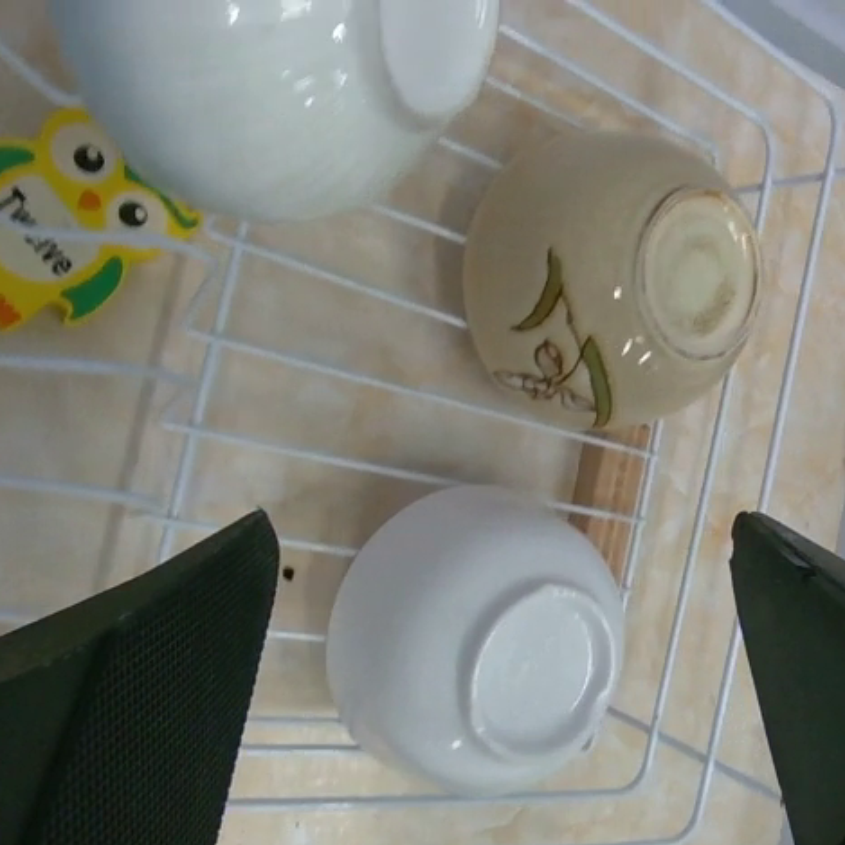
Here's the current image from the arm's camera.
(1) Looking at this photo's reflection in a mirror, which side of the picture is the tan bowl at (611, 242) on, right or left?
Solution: left
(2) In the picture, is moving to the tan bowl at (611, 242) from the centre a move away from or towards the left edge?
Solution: away from
